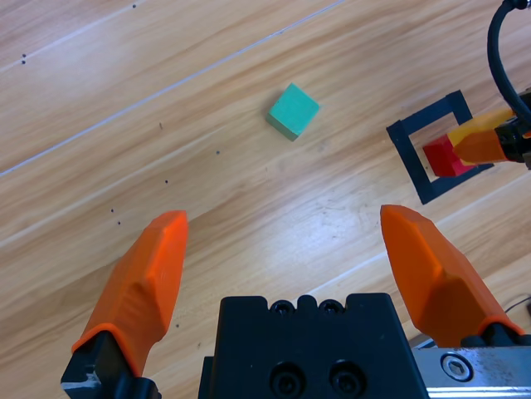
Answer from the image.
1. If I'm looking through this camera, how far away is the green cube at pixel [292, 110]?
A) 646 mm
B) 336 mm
B)
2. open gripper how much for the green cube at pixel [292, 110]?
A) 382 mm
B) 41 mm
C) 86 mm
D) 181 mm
B)
